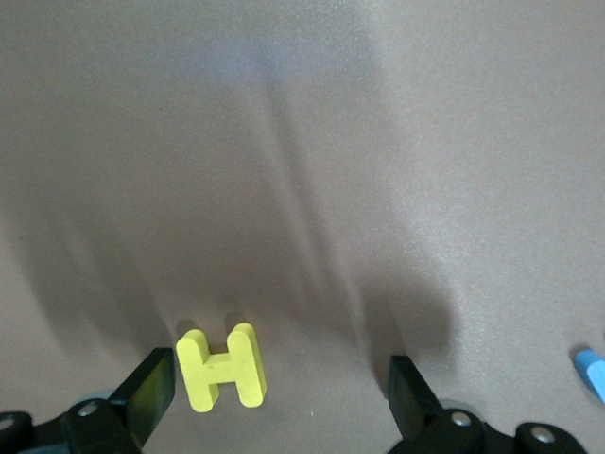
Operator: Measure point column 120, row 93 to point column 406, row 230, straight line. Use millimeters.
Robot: 113
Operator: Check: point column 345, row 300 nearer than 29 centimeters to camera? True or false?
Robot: true
